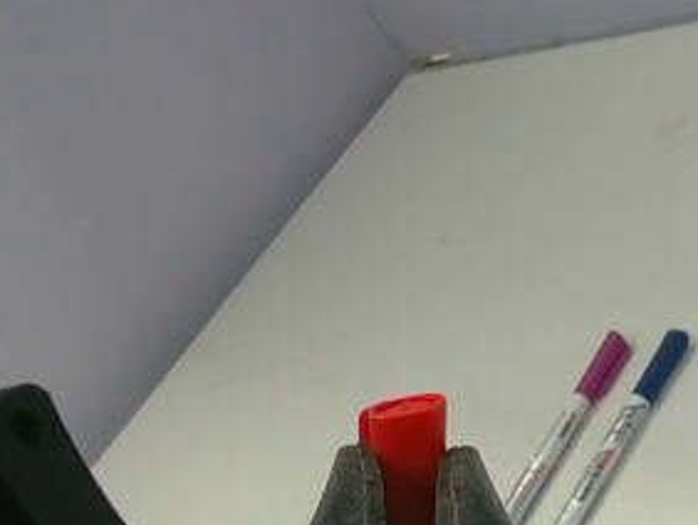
Tell me the distance from the viewpoint to pixel x=667, y=221. Use a full sentence.
Relative to the camera, pixel x=667, y=221 sits at a depth of 552 mm.

How far is pixel x=481, y=283 from pixel x=313, y=498? Use a full sentence.
Taking depth into account, pixel x=481, y=283 and pixel x=313, y=498 are 174 mm apart.

What's the range from the camera to pixel x=313, y=498? Tell me briefly.
Pixel x=313, y=498 lies at roughly 575 mm from the camera.

Estimate depth: pixel x=196, y=152. Tell me briefly.
The camera depth at pixel x=196, y=152 is 878 mm.

Measure how far pixel x=196, y=152 and pixel x=360, y=147 are from each other. Use a full sentence.
The segment joining pixel x=196, y=152 and pixel x=360, y=147 has a length of 149 mm.

What's nearer the camera in this picture, pixel x=352, y=23 or pixel x=481, y=283? Use a full sentence.
Out of pixel x=352, y=23 and pixel x=481, y=283, closest to the camera is pixel x=481, y=283.

